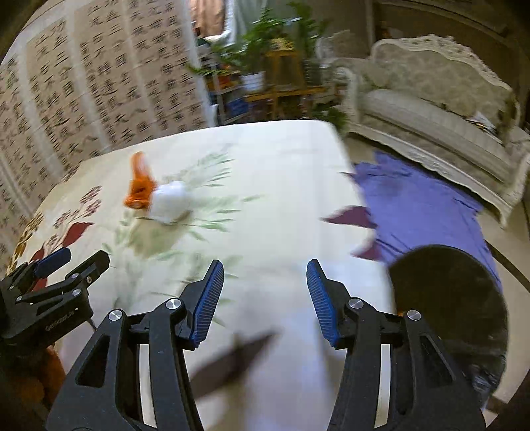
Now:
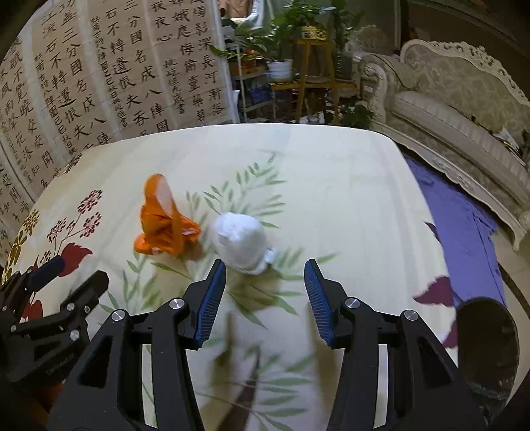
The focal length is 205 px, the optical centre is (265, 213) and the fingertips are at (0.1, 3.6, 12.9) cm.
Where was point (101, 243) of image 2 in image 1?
[101, 217]
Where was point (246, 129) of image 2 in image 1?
[210, 132]
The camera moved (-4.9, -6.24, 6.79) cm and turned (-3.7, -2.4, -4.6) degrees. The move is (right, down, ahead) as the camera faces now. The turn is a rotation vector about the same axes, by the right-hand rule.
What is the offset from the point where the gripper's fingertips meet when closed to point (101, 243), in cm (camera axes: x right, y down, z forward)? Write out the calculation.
In image 1: (101, 217)
Lens distortion: too large to triangulate
Depth by eye ≈ 17.5 cm
Right of the camera ≈ -18.7 cm
Down from the camera ≈ 3.4 cm
Offset = (right, down, depth) − fingertips = (-18.7, 3.4, 17.5) − (0.1, 3.6, 12.9) = (-18.8, -0.2, 4.6) cm
Between the fingers? no
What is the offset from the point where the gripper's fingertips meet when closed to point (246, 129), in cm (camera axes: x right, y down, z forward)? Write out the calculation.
In image 1: (210, 132)
Lens distortion: too large to triangulate
Depth by eye ≈ 30.3 cm
Right of the camera ≈ -3.1 cm
Down from the camera ≈ -13.4 cm
Offset = (right, down, depth) − fingertips = (-3.1, -13.4, 30.3) − (0.1, 3.6, 12.9) = (-3.2, -17.0, 17.4) cm
Between the fingers? no
